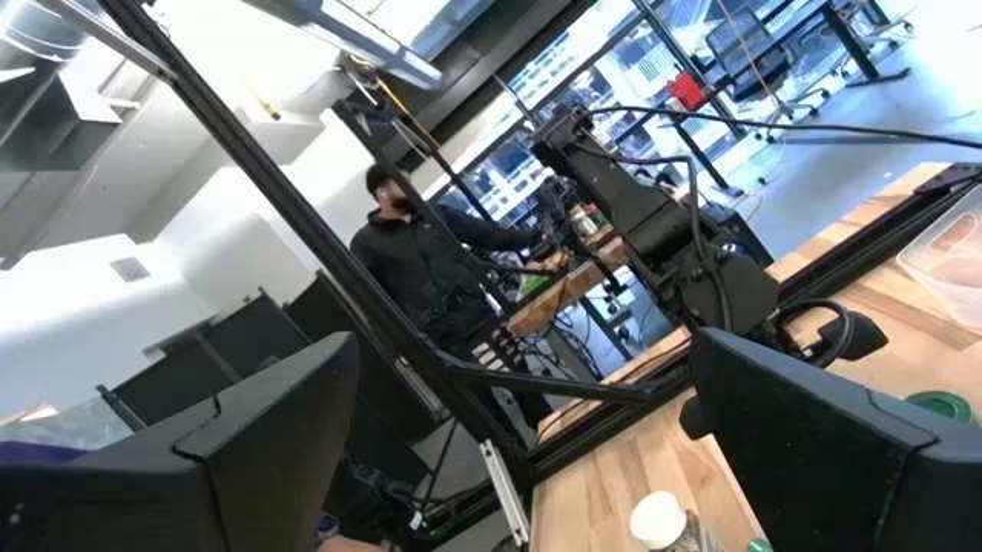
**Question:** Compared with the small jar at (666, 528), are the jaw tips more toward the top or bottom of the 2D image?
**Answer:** Top

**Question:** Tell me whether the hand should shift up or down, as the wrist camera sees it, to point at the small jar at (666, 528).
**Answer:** Down

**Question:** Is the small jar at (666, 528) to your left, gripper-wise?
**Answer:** Nope

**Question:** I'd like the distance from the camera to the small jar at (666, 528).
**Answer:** About 15.1 inches

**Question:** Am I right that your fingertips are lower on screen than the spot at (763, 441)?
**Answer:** Nope

